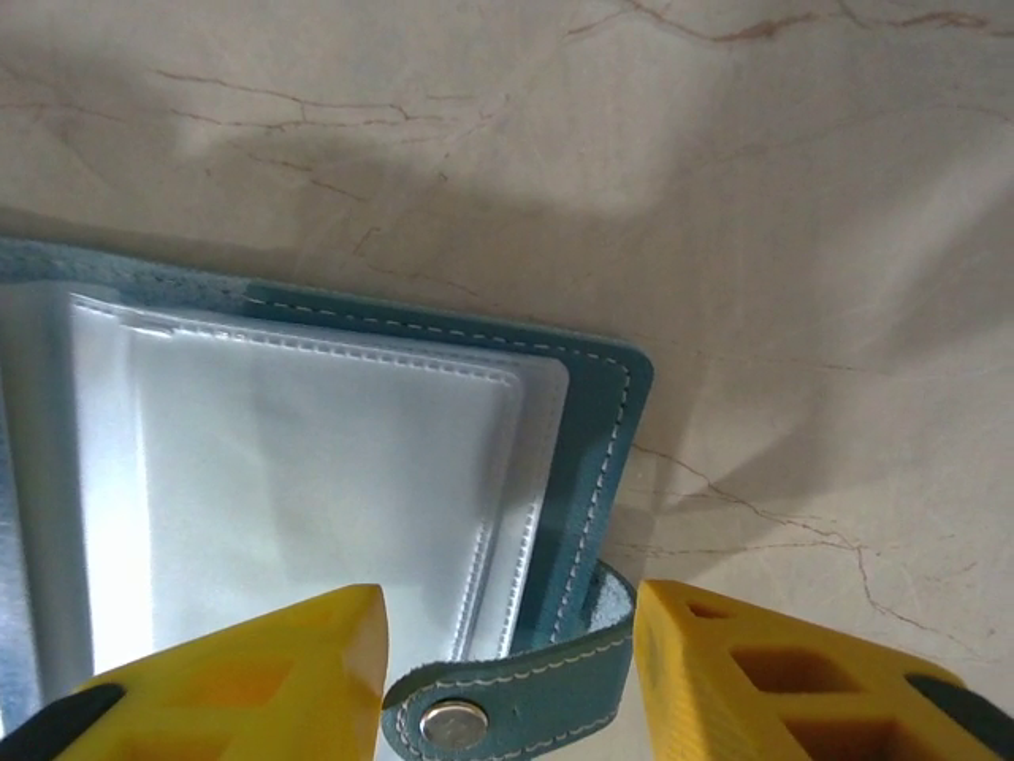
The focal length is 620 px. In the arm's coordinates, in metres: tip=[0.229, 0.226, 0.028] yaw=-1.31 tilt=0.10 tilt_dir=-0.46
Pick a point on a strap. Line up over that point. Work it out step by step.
Strap: at (544, 698)
Where the gripper would land: (509, 617)
Error right in the image: about 0.004 m
Error up in the image: about -0.011 m
Image right, in the arm's axes = (cos(yaw), sin(yaw)) = (cos(-1.31), sin(-1.31)) = (0.258, -0.966)
Image up, in the arm's axes = (-sin(yaw), cos(yaw)) = (0.966, 0.258)
Move = error right * image right + error up * image up = 0.004 * (0.258, -0.966) + (-0.011) * (0.966, 0.258) = (-0.010, -0.007) m
Target = tip + move = (0.229, 0.226) + (-0.010, -0.007) = (0.219, 0.219) m
Length of the move = sqrt((-0.010)^2 + (-0.007)^2) = 0.012 m
Lined up before the move (within 0.02 m)? 0.012 < 0.02, so yes
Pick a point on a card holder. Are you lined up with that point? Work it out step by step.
Card holder: at (233, 416)
Where the gripper would land: (509, 617)
Error right in the image: about -0.039 m
Error up in the image: about 0.030 m
Image right, in the arm's axes = (cos(yaw), sin(yaw)) = (cos(-1.31), sin(-1.31)) = (0.258, -0.966)
Image up, in the arm's axes = (-sin(yaw), cos(yaw)) = (0.966, 0.258)
Move = error right * image right + error up * image up = -0.039 * (0.258, -0.966) + 0.030 * (0.966, 0.258) = (0.019, 0.045) m
Target = tip + move = (0.229, 0.226) + (0.019, 0.045) = (0.248, 0.271) m
Length of the move = sqrt(0.019^2 + 0.045^2) = 0.049 m
Lined up (within 0.02 m)? 0.049 >= 0.02, so no
